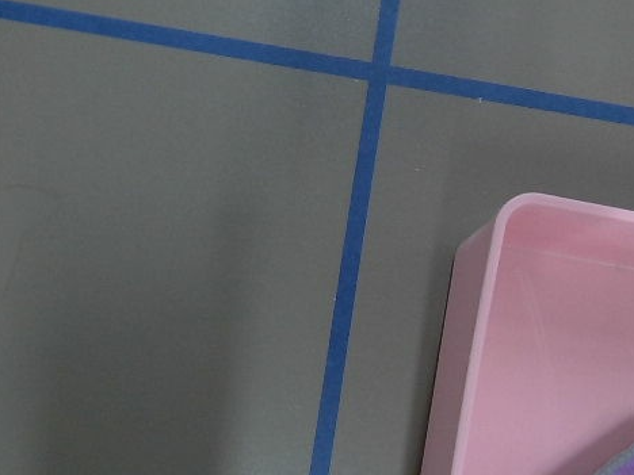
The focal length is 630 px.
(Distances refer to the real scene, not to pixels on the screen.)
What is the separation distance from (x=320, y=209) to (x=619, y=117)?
0.567 feet

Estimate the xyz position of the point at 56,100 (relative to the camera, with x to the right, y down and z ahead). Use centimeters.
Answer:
(-13.4, -7.1, 33.7)

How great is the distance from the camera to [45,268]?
0.331m

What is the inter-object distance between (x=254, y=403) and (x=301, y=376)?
1.11 inches

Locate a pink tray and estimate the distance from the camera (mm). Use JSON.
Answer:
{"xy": [564, 380], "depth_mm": 327}

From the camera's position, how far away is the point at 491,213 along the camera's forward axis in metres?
0.334

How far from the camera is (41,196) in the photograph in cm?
33.4

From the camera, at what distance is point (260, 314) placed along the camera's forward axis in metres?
0.330

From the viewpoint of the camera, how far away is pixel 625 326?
329 millimetres

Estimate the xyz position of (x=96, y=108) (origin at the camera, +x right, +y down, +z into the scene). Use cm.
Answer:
(-11.4, -6.7, 33.6)

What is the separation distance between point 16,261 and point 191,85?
127 millimetres

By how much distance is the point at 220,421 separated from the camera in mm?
327

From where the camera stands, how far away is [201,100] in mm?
337

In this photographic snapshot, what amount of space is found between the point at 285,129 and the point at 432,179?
0.273ft

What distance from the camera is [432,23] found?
0.340 m
